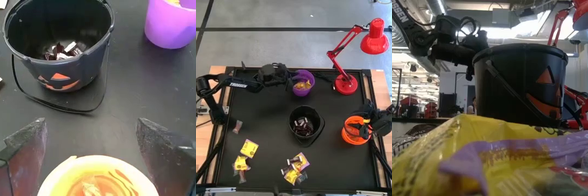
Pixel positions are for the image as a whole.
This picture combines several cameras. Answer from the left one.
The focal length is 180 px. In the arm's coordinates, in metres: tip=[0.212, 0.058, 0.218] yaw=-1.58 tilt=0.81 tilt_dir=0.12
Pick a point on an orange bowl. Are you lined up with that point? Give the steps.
Orange bowl: pixel (92, 177)
Going straight down, the gripper lands at: (96, 152)
Offset right in the picture ~ -0.010 m
Offset up in the picture ~ -0.025 m
Picture right, in the arm's axes = (cos(yaw), sin(yaw)) = (cos(-1.58), sin(-1.58)) = (-0.009, -1.000)
Picture up, in the arm's axes = (-sin(yaw), cos(yaw)) = (1.000, -0.009)
Move = offset right * picture right + offset up * picture up = -0.010 * (-0.009, -1.000) + (-0.025) * (1.000, -0.009) = (-0.025, 0.010) m
New position = tip + move = (0.212, 0.058) + (-0.025, 0.010) = (0.187, 0.068) m
Distance to move = sqrt((-0.025)**2 + 0.010**2) = 0.027 m
Lined up (within 0.02 m)? 0.027 >= 0.02, so no
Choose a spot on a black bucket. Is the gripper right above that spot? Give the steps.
Black bucket: pixel (59, 44)
Going straight down, the gripper lands at: (96, 152)
Offset right in the picture ~ -0.075 m
Offset up in the picture ~ 0.249 m
Picture right, in the arm's axes = (cos(yaw), sin(yaw)) = (cos(-1.58), sin(-1.58)) = (-0.009, -1.000)
Picture up, in the arm's axes = (-sin(yaw), cos(yaw)) = (1.000, -0.009)
Move = offset right * picture right + offset up * picture up = -0.075 * (-0.009, -1.000) + 0.249 * (1.000, -0.009) = (0.250, 0.073) m
New position = tip + move = (0.212, 0.058) + (0.250, 0.073) = (0.462, 0.131) m
Distance to move = sqrt(0.250**2 + 0.073**2) = 0.260 m
Lined up (within 0.02 m)? 0.260 >= 0.02, so no
